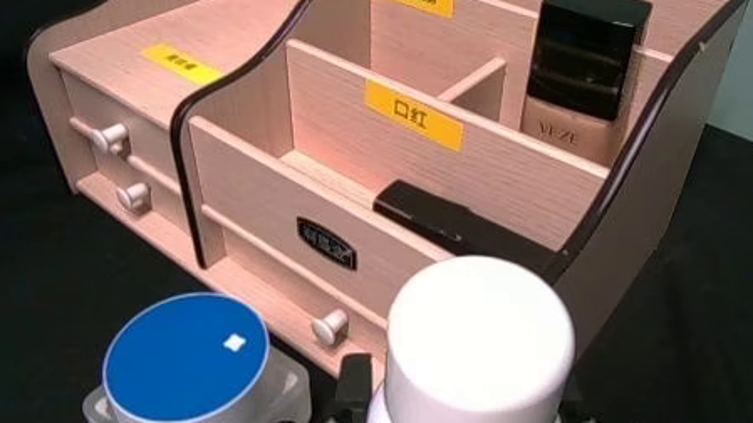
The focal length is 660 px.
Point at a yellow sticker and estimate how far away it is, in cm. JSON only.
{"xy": [398, 106], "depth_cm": 27.2}
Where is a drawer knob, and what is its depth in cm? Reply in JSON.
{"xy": [331, 329], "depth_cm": 26.9}
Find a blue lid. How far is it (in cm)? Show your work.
Position in the image: (188, 355)
Endpoints: (106, 358), (265, 358)
Size in pixels = 265 - 106 = 159 px
Physical size ~ 5.3 cm
Distance = focal length * physical size / size in pixels = 660 * 5.3 / 159 = 22.0 cm
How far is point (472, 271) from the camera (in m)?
0.13
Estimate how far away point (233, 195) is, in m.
0.28
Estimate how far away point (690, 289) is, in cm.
32.7
